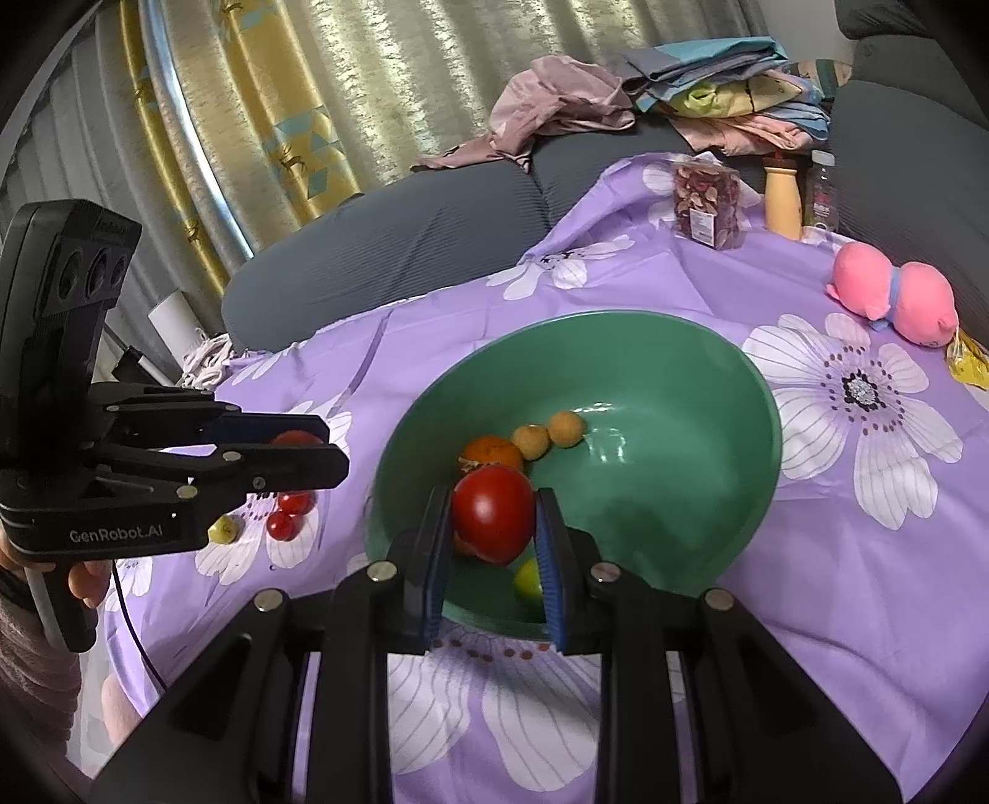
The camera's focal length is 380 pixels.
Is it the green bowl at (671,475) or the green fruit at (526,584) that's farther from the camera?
the green bowl
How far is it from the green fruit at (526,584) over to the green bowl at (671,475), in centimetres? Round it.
~11 cm
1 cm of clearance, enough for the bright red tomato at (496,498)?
no
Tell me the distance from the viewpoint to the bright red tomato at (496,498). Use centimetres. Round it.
~11 cm
